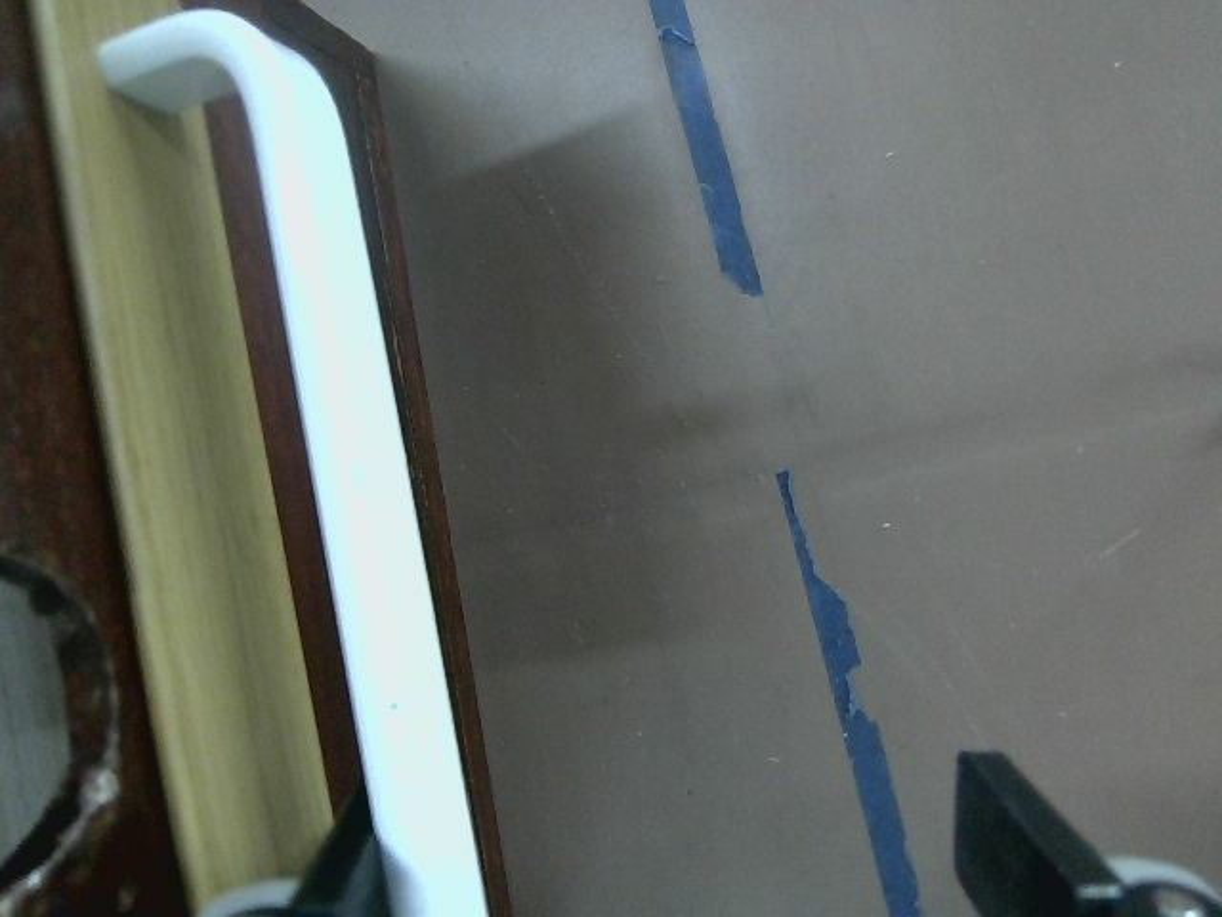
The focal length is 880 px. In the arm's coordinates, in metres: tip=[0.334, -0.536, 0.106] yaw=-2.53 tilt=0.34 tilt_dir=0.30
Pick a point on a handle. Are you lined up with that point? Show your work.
Handle: at (180, 62)
Where the gripper would land: (774, 658)
Gap right in the image: about -0.068 m
Gap up in the image: about 0.123 m
Image right, in the arm's axes = (cos(yaw), sin(yaw)) = (cos(-2.53), sin(-2.53)) = (-0.819, -0.574)
Image up, in the arm's axes = (-sin(yaw), cos(yaw)) = (0.574, -0.819)
Move = gap right * image right + gap up * image up = -0.068 * (-0.819, -0.574) + 0.123 * (0.574, -0.819) = (0.126, -0.062) m
Target = tip + move = (0.334, -0.536) + (0.126, -0.062) = (0.460, -0.598) m
Distance to move = sqrt(0.126^2 + (-0.062)^2) = 0.140 m
Lined up (within 0.02 m)? 0.140 >= 0.02, so no
